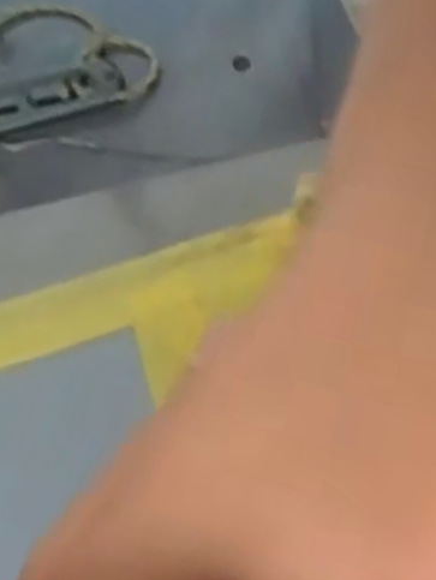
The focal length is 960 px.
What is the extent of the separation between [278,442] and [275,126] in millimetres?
269

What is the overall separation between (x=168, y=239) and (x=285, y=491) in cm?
25.4

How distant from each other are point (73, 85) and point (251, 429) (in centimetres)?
29.5

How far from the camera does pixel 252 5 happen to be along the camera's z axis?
40.7 centimetres

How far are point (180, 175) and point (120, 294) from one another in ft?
0.176

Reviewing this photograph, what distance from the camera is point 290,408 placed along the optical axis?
0.128 metres

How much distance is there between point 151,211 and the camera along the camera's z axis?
374 mm

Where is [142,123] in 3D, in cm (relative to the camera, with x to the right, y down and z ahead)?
(-3.1, -6.8, 39.1)

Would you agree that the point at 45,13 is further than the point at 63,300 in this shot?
Yes

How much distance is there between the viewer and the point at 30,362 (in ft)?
1.174

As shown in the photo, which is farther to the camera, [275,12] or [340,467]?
[275,12]

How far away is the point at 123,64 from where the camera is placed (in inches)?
15.75

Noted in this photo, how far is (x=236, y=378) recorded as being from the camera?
13.7 centimetres

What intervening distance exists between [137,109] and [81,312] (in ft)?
0.295

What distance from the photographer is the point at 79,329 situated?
0.359m

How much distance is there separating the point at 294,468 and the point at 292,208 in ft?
0.819

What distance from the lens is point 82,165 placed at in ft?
1.274

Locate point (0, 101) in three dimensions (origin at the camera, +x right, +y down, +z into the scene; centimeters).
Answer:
(-9.0, -7.9, 40.3)

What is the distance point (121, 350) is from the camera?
0.355 m

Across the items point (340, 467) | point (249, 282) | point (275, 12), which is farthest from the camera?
point (275, 12)

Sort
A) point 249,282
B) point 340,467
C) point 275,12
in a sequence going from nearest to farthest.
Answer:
point 340,467 < point 249,282 < point 275,12

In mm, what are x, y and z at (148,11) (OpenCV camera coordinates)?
(-31, -121, 411)
